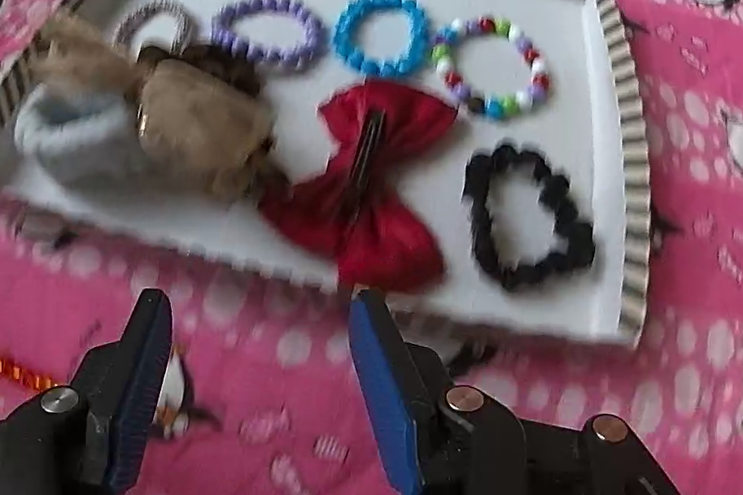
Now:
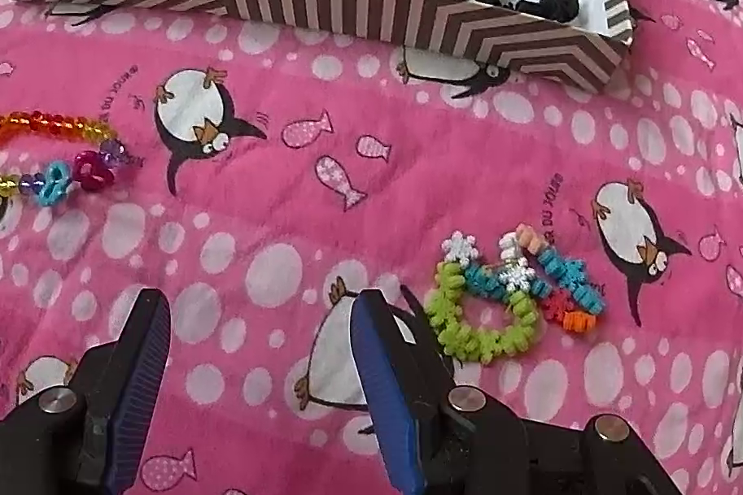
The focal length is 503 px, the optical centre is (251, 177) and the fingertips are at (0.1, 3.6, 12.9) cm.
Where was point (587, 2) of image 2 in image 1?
[606, 238]
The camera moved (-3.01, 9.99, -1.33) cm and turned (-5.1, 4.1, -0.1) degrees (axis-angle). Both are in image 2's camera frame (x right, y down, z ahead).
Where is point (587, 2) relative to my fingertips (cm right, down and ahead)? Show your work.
Same point in image 1: (606, 238)
Lens distortion: too large to triangulate
Depth by eye ≈ 20.6 cm
Right of the camera ≈ 17.4 cm
Down from the camera ≈ -9.1 cm
From the fingertips = (right, down, depth) - fingertips = (17.4, -9.1, 20.6) - (0.1, 3.6, 12.9) = (17.3, -12.7, 7.7) cm
Is that point where the fingertips would close? no
